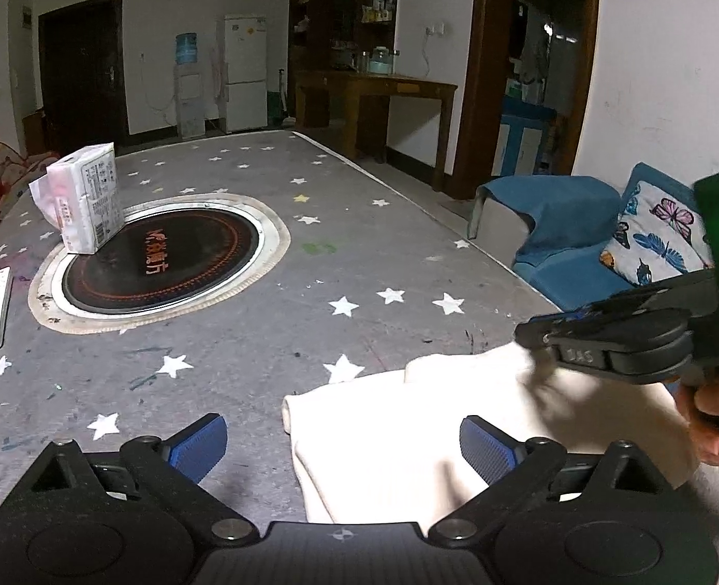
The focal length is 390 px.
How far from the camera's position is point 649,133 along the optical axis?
1.21 meters

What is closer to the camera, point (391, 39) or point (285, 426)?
point (285, 426)

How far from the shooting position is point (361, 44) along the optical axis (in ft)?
9.71

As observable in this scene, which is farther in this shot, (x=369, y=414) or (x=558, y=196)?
(x=558, y=196)

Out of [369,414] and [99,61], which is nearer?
[369,414]

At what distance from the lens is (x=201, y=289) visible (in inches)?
13.17

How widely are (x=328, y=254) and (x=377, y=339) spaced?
0.440 feet

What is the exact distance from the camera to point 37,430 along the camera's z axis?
0.594 ft

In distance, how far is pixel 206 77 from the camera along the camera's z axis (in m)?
3.73

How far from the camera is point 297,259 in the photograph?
37.9cm

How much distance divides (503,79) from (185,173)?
230.3 cm

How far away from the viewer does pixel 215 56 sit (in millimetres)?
3631

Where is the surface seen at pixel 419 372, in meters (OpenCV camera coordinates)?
(0.039, 0.052, 0.246)

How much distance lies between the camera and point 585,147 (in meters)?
1.55

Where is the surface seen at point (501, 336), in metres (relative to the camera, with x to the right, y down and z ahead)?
(0.117, 0.035, 0.300)

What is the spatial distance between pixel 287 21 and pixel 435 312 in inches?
192.61

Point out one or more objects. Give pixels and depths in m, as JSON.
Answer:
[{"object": "tissue pack", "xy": [84, 199], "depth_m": 0.348}, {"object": "round cooktop", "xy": [161, 266], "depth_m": 0.367}, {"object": "cream garment", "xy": [411, 436], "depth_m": 0.208}, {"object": "tabletop", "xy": [322, 282], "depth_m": 0.347}]

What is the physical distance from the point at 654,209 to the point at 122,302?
62.96 inches
